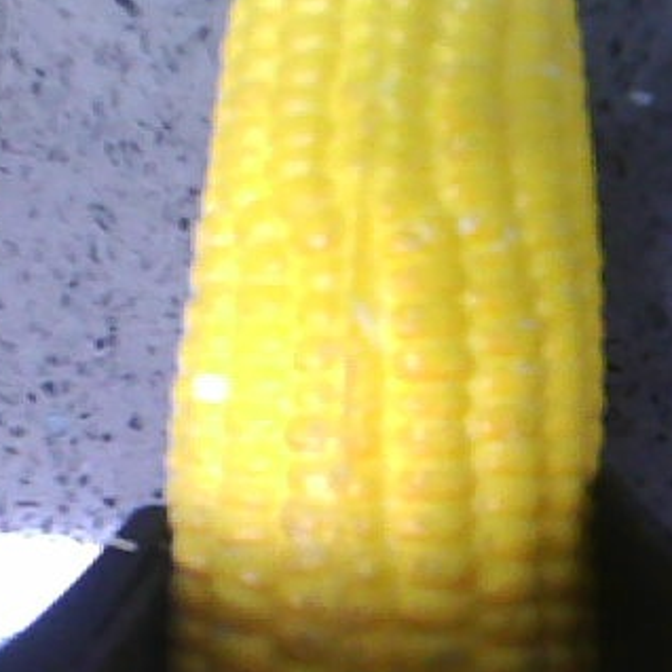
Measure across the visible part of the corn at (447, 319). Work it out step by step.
Real span ≈ 4.3 cm
Edge pixels: (187, 319), (599, 319)
Apparent span = 599 - 187 = 412 px
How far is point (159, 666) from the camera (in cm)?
9.6
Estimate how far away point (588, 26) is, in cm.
15.0
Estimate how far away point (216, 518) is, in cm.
9.8
